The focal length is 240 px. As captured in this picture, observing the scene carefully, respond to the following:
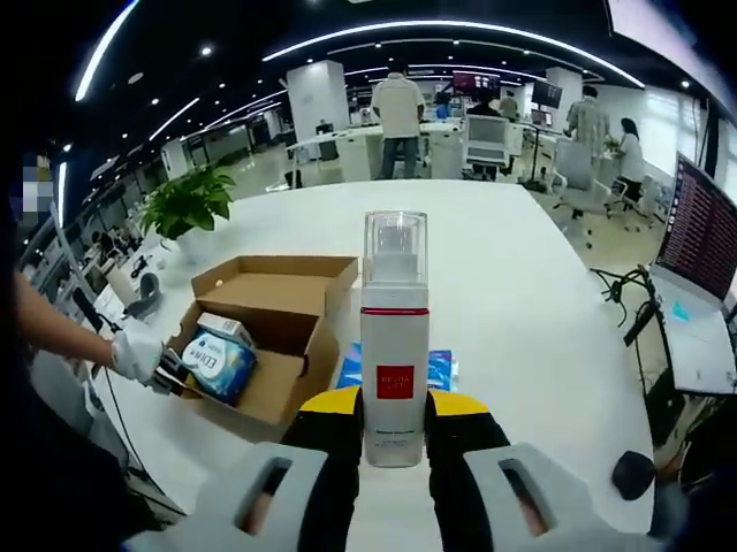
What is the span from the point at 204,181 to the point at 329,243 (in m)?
0.477

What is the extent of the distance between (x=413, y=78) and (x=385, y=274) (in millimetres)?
6061

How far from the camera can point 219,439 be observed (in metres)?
0.245

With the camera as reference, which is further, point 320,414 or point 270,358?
point 270,358

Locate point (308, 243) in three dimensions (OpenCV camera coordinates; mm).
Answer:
(-216, -104, 634)

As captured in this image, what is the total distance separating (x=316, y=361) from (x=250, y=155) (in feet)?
21.217

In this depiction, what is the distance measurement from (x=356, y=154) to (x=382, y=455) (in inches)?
129.11

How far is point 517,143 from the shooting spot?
3393 millimetres

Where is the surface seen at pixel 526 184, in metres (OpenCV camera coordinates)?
(1.872, -1.302, 2.693)

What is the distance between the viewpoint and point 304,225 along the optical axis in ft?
2.357

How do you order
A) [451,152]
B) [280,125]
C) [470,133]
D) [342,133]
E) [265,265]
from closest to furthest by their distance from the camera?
[265,265] < [470,133] < [451,152] < [342,133] < [280,125]

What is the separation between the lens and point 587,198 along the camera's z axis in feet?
5.525

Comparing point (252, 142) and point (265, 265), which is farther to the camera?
point (252, 142)

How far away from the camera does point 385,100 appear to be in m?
2.001

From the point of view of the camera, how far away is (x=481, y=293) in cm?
43.0

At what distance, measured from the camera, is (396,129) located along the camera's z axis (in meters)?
2.233

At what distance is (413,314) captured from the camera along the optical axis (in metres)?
0.092

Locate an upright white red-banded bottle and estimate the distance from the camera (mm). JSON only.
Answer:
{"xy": [394, 340], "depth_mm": 92}
